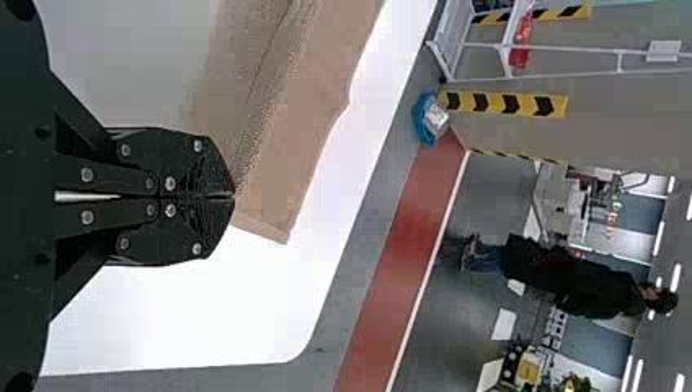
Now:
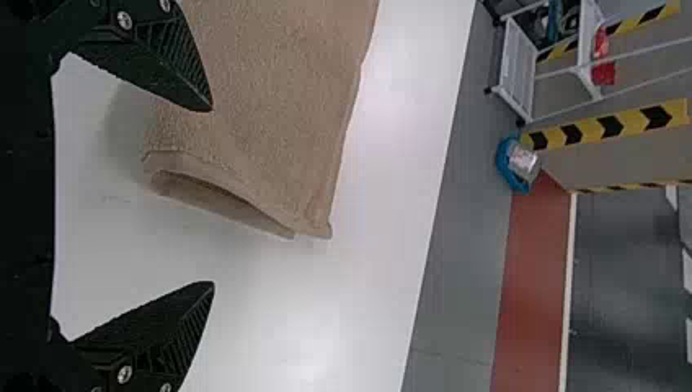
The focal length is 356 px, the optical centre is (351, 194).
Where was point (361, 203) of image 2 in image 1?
[310, 197]
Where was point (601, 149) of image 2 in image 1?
[498, 121]
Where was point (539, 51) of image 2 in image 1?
[476, 13]
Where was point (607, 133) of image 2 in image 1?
[507, 109]
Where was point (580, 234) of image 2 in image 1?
[463, 185]
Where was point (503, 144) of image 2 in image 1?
[423, 98]
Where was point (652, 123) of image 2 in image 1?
[539, 110]
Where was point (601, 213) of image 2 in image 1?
[484, 169]
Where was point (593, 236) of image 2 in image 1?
[472, 188]
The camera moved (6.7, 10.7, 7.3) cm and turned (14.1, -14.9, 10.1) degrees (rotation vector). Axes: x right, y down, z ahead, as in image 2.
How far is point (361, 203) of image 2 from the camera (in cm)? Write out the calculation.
Match in image 1: (310, 197)
Lens distortion: small
Corrected for the turn = (310, 197) rotated by (-14.1, 14.9, -10.1) degrees = (413, 286)
Disparity in y = 286 - 203 = 83 px
Pixels from centre = 286 - 194 = 92 px
Depth = (focal length * move down - pixels from centre * move ahead) / disparity = (356 * 10.7 - 92 * 7.3) / 83 = (3809.2 - 671.6) / 83 = 3137.6 / 83 = 37.8 cm
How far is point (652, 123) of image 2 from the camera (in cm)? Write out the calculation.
Match in image 1: (539, 110)
Lens distortion: small
Corrected for the turn = (539, 110) rotated by (-14.1, 14.9, -10.1) degrees = (653, 147)
Disparity in y = 147 - 123 = 24 px
Pixels from centre = 147 - 194 = -47 px
Depth = (focal length * move down - pixels from centre * move ahead) / disparity = (356 * 10.7 - (-47) * 7.3) / 24 = (3809.2 - (-343.1)) / 24 = 4152.3 / 24 = 173.0 cm
